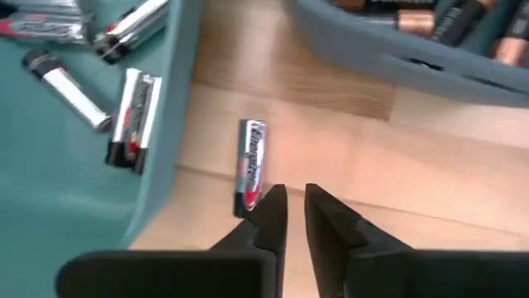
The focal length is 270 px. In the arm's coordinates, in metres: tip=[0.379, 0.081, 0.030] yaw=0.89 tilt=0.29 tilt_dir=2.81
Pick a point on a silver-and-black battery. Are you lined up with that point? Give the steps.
Silver-and-black battery: pixel (41, 63)
Where the gripper would land: (292, 179)
Gap right in the image ≈ -0.123 m
Gap up in the image ≈ 0.058 m
Image right, in the arm's axes = (cos(yaw), sin(yaw)) = (cos(0.89), sin(0.89)) = (0.629, 0.777)
Image up, in the arm's axes = (-sin(yaw), cos(yaw)) = (-0.777, 0.629)
Move = gap right * image right + gap up * image up = -0.123 * (0.629, 0.777) + 0.058 * (-0.777, 0.629) = (-0.122, -0.059) m
Target = tip + move = (0.379, 0.081) + (-0.122, -0.059) = (0.257, 0.022) m
Length of the move = sqrt((-0.122)^2 + (-0.059)^2) = 0.136 m
Lined up (within 0.02 m)? 0.136 >= 0.02, so no
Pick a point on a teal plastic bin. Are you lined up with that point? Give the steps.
Teal plastic bin: pixel (79, 206)
Where the gripper would land: (292, 179)
Gap right in the image ≈ -0.115 m
Gap up in the image ≈ -0.016 m
Image right, in the arm's axes = (cos(yaw), sin(yaw)) = (cos(0.89), sin(0.89)) = (0.629, 0.777)
Image up, in the arm's axes = (-sin(yaw), cos(yaw)) = (-0.777, 0.629)
Move = gap right * image right + gap up * image up = -0.115 * (0.629, 0.777) + (-0.016) * (-0.777, 0.629) = (-0.060, -0.099) m
Target = tip + move = (0.379, 0.081) + (-0.060, -0.099) = (0.319, -0.018) m
Length of the move = sqrt((-0.060)^2 + (-0.099)^2) = 0.116 m
Lined up (within 0.02 m)? 0.116 >= 0.02, so no
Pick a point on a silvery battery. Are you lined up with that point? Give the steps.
Silvery battery: pixel (26, 27)
Where the gripper would land: (292, 179)
Gap right in the image ≈ -0.130 m
Gap up in the image ≈ 0.075 m
Image right, in the arm's axes = (cos(yaw), sin(yaw)) = (cos(0.89), sin(0.89)) = (0.629, 0.777)
Image up, in the arm's axes = (-sin(yaw), cos(yaw)) = (-0.777, 0.629)
Move = gap right * image right + gap up * image up = -0.130 * (0.629, 0.777) + 0.075 * (-0.777, 0.629) = (-0.140, -0.054) m
Target = tip + move = (0.379, 0.081) + (-0.140, -0.054) = (0.239, 0.027) m
Length of the move = sqrt((-0.140)^2 + (-0.054)^2) = 0.150 m
Lined up (within 0.02 m)? 0.150 >= 0.02, so no
